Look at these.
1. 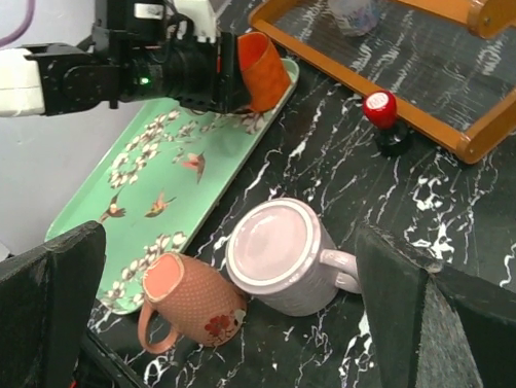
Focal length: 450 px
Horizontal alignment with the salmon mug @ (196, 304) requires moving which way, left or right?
Left
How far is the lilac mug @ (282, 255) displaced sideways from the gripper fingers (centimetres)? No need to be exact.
Right 4cm
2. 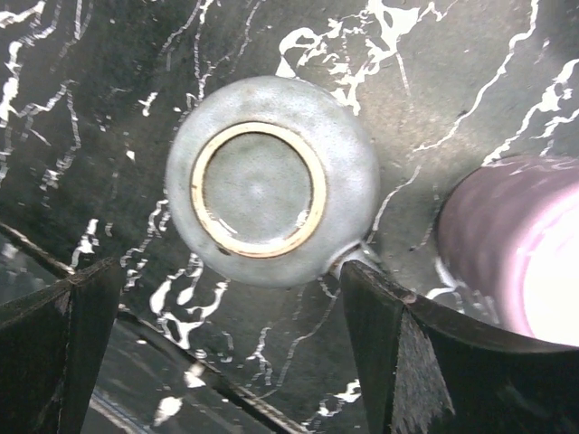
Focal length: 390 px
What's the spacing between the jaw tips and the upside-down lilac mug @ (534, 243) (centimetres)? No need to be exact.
11cm
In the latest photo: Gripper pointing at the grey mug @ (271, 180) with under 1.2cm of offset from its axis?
No
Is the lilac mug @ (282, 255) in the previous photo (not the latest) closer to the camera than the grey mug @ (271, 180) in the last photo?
No
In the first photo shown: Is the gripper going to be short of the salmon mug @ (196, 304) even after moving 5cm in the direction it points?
Yes
